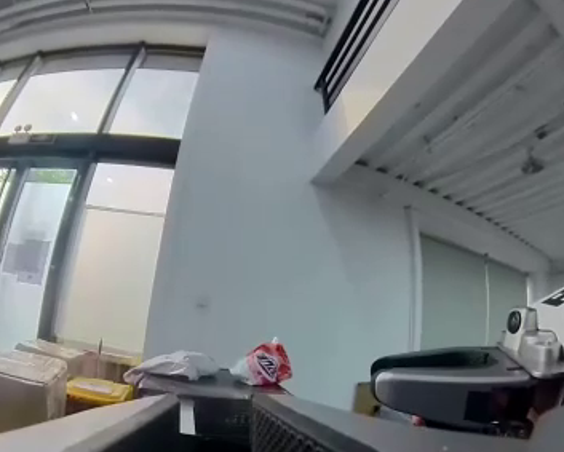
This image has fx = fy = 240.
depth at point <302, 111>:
2.59 metres
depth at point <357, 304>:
2.02 metres
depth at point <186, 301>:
1.53 metres
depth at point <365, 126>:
1.66 metres
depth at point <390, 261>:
2.32 metres
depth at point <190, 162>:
1.93 metres
